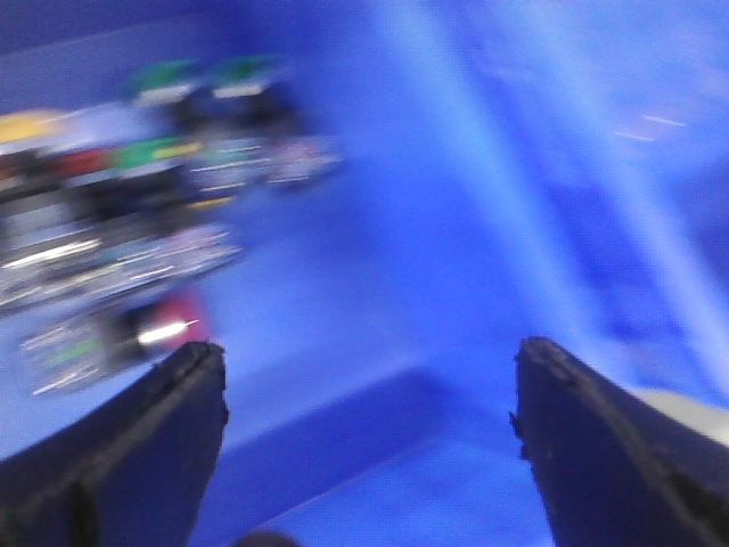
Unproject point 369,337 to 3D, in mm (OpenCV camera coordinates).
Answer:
(3, 56, 359)

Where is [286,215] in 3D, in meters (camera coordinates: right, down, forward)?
(-0.052, -0.023, 0.367)

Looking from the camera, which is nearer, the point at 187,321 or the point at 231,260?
the point at 187,321

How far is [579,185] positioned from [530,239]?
0.044 meters

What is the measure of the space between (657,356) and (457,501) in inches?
4.72

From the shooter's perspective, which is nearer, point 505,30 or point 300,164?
point 505,30

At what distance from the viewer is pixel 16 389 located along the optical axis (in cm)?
30.2

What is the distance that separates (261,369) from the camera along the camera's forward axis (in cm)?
34.1

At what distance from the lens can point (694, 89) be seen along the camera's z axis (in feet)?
1.520

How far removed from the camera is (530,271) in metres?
0.220

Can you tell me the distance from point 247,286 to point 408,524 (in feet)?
0.536

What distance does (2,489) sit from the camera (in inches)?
2.47

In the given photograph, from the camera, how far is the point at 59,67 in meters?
0.319

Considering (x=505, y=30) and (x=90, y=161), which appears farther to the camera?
(x=90, y=161)

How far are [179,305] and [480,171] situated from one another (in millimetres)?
188

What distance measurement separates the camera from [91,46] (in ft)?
1.067

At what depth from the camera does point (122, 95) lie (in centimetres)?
32.6

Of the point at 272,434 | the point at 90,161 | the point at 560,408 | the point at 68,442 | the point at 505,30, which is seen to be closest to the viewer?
the point at 68,442

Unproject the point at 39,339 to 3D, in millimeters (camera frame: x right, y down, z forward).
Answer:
(-171, 46, 297)

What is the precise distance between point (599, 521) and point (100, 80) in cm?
33.4

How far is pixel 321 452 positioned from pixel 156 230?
160mm

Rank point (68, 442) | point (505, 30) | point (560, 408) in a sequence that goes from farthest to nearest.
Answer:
point (505, 30), point (560, 408), point (68, 442)

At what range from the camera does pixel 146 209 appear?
29.5 centimetres
